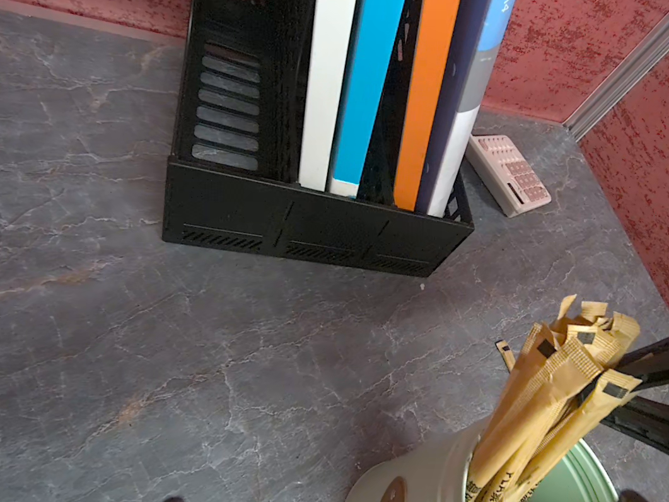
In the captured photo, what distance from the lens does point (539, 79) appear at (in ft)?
2.214

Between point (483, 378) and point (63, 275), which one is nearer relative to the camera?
point (63, 275)

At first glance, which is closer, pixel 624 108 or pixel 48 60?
pixel 48 60

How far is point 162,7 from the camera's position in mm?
487

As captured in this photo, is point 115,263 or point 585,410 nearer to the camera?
point 585,410

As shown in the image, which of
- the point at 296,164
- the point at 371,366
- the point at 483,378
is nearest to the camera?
the point at 296,164

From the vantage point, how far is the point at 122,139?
40.4 centimetres

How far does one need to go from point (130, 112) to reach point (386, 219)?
0.249m

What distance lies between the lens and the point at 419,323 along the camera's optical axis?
413mm

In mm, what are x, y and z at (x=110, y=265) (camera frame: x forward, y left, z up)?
(344, 161, -12)

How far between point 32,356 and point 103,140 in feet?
0.585

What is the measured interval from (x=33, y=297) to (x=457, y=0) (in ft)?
1.052

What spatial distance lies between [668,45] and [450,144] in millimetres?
632

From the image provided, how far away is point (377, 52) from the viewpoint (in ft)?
0.811

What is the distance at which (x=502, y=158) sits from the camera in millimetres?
574

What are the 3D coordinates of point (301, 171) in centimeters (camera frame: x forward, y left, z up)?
(32.5, 2.1, 5.4)

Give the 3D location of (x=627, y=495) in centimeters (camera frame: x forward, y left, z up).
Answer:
(8.1, -6.3, -5.0)

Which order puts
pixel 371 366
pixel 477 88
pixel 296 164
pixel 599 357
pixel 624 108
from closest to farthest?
pixel 599 357 → pixel 477 88 → pixel 296 164 → pixel 371 366 → pixel 624 108

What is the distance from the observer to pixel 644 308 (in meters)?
0.567

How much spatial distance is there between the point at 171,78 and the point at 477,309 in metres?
0.383

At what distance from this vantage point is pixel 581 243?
588 mm

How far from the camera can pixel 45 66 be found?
1.356 ft

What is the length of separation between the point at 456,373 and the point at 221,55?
1.309ft
